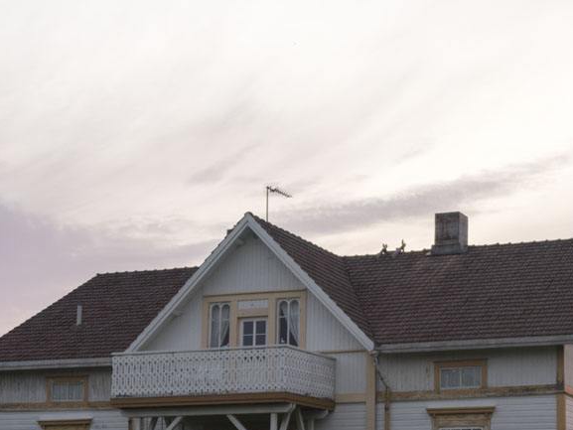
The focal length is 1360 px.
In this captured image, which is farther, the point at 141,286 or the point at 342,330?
the point at 141,286

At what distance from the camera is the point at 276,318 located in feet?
103

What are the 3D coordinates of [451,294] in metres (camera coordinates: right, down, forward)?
(3.82, 1.84, 31.41)

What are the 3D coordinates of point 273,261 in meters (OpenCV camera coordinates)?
(-0.30, 1.09, 31.84)

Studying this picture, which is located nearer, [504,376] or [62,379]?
[504,376]

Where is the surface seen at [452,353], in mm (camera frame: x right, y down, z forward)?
(3621, 3017, 29535)

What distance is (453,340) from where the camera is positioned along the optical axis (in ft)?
95.1

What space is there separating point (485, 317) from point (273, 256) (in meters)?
5.32

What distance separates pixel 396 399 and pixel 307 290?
11.1 ft

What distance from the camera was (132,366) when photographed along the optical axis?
101ft

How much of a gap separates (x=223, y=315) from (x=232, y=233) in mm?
1988

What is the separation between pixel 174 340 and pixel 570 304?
30.9 ft

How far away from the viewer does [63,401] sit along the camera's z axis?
112 ft

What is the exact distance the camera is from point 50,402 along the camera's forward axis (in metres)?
34.2

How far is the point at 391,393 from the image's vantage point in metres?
29.9

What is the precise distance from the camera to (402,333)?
1180 inches

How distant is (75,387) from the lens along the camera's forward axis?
3396cm

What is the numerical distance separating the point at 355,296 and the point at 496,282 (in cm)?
349

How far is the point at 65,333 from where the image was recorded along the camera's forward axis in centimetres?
3497

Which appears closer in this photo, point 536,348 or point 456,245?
point 536,348

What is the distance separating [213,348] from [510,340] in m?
7.08
